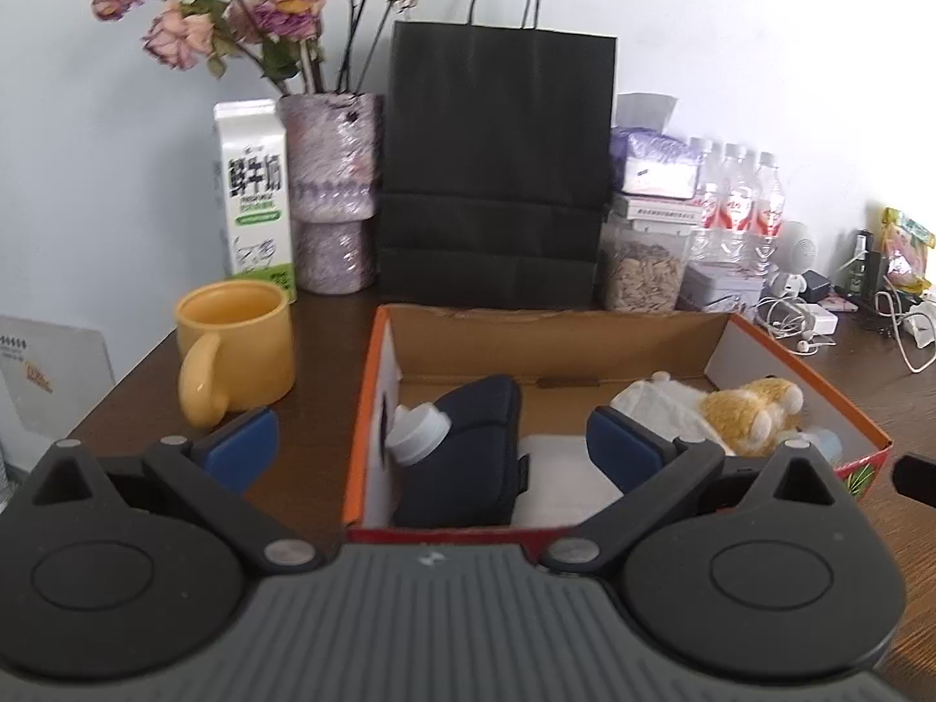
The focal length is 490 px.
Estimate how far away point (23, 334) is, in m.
0.78
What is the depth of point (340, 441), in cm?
33.3
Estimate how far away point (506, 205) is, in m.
0.54
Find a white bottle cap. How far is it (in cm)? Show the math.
Pixel: (416, 433)
Edges: (393, 457), (433, 406)
Apparent size = √((433 - 393)² + (457 - 406)²) = 65 px
Actual size ≈ 4.0 cm
Depth = focal length × actual size / apparent size = 490 × 4.0 / 65 = 30.2 cm
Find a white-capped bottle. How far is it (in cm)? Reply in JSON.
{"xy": [737, 190], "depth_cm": 58.4}
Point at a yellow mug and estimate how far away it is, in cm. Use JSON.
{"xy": [228, 345], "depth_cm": 32.9}
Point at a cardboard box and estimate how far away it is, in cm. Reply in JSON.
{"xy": [571, 363], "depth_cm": 40.9}
